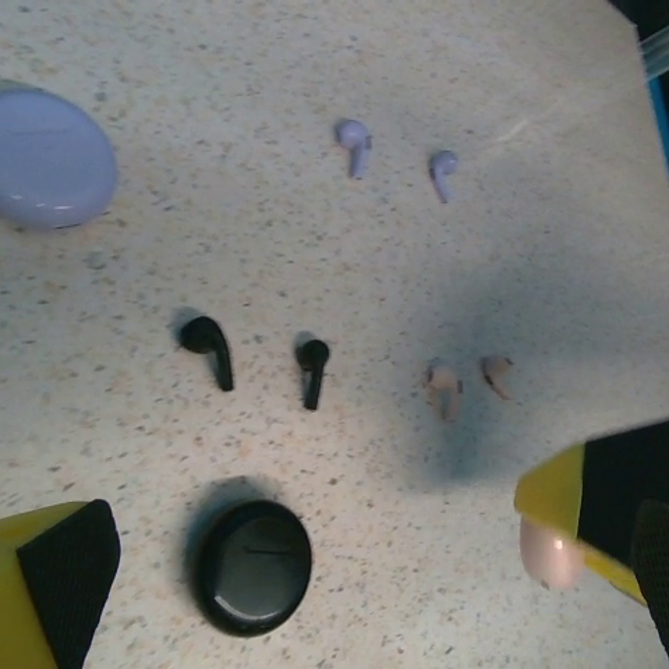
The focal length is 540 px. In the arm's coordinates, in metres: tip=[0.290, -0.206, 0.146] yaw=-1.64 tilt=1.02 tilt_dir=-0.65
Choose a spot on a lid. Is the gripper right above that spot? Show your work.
Lid: pixel (38, 163)
Spot straight below the gripper: (122, 520)
Gap right in the image ≈ -0.051 m
Gap up in the image ≈ 0.114 m
Image right, in the arm's axes = (cos(yaw), sin(yaw)) = (cos(-1.64), sin(-1.64)) = (-0.069, -0.998)
Image up, in the arm's axes = (-sin(yaw), cos(yaw)) = (0.998, -0.069)
Move = gap right × image right + gap up × image up = -0.051 × (-0.069, -0.998) + 0.114 × (0.998, -0.069) = (0.117, 0.043) m
Goal = tip + move = (0.290, -0.206) + (0.117, 0.043) = (0.407, -0.163) m
Length of the move = √(0.117² + 0.043²) = 0.125 m
Lined up (within 0.02 m)? 0.125 ≥ 0.02, so no
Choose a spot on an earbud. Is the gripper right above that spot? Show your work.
Earbud: pixel (354, 135)
Spot straight below the gripper: (122, 520)
Gap right in the image ≈ 0.089 m
Gap up in the image ≈ 0.200 m
Image right, in the arm's axes = (cos(yaw), sin(yaw)) = (cos(-1.64), sin(-1.64)) = (-0.069, -0.998)
Image up, in the arm's axes = (-sin(yaw), cos(yaw)) = (0.998, -0.069)
Move = gap right × image right + gap up × image up = 0.089 × (-0.069, -0.998) + 0.200 × (0.998, -0.069) = (0.193, -0.103) m
Goal = tip + move = (0.290, -0.206) + (0.193, -0.103) = (0.483, -0.309) m
Length of the move = √(0.193² + (-0.103)²) = 0.219 m
Lined up (within 0.02 m)? 0.219 ≥ 0.02, so no
